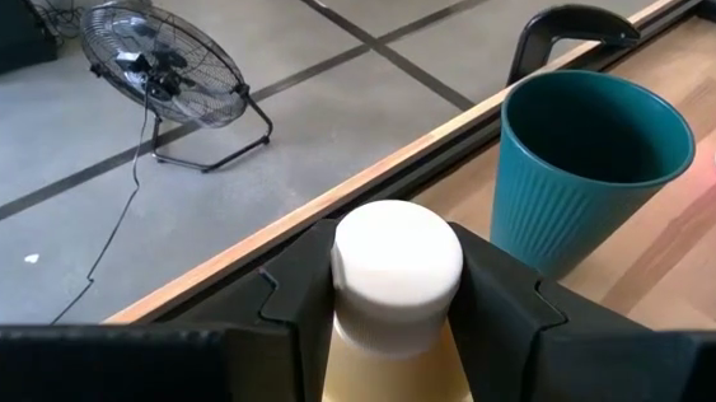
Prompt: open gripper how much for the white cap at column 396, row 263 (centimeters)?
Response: ~2.4 centimeters

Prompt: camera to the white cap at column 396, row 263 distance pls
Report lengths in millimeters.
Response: ~81 millimeters

